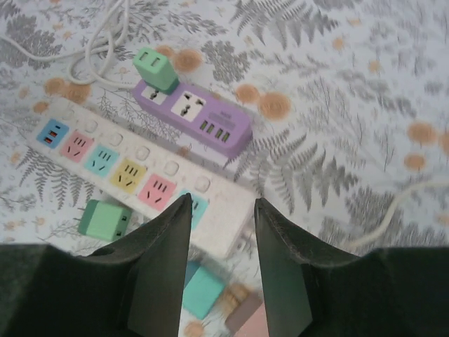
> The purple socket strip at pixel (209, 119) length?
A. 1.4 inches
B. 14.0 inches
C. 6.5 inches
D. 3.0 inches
C
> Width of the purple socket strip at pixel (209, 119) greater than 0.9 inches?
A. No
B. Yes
B
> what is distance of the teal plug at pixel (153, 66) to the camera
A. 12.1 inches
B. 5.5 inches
A
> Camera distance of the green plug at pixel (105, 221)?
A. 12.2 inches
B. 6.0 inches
A
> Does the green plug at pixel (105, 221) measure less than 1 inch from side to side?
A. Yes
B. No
B
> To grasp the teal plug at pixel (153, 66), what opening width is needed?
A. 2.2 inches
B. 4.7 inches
A
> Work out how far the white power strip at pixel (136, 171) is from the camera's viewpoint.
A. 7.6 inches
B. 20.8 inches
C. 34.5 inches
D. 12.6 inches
D
